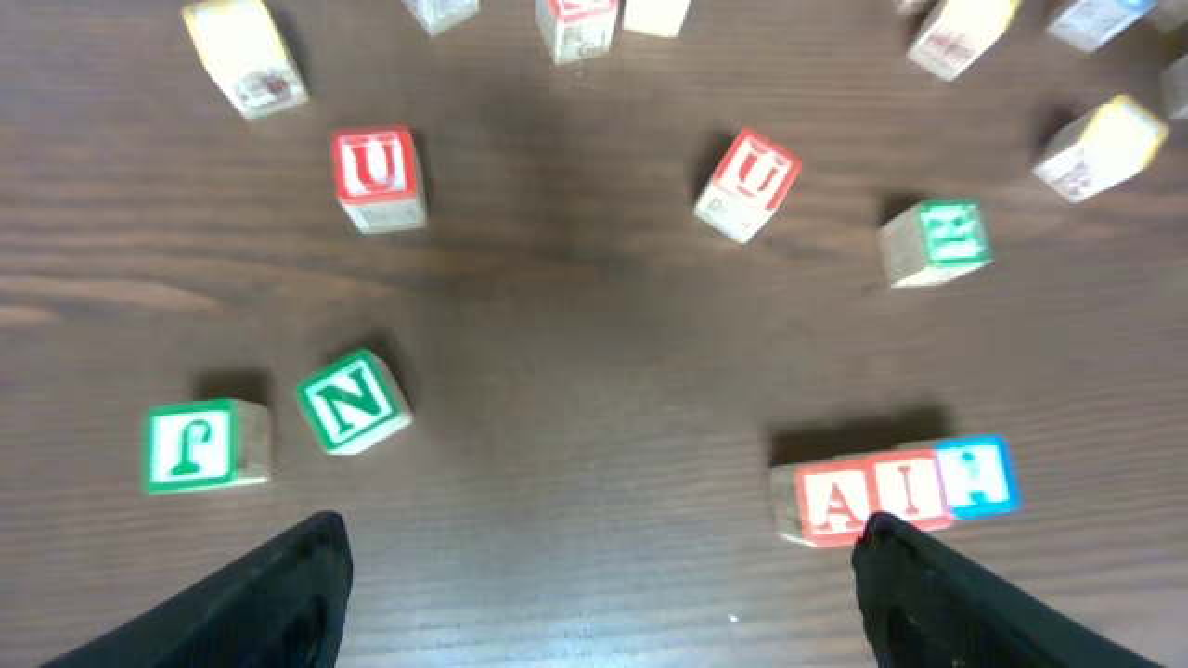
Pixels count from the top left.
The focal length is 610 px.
To increase the gap between the red-edged block at (904, 472) and the cube at (377, 166) by moving only the red-edged block at (904, 472), do I sweep it right or left in the image?
Answer:
right
If this photo were mirrored left-to-right, would the cube at (377, 166) then appear to the left of the red-edged block at (904, 472)?
Answer:
no
Viewing this photo on a small screen that starts at the top and scrolls down, which of the cube at (377, 166) or the red-edged block at (904, 472) comes into view first?
Answer:
the cube
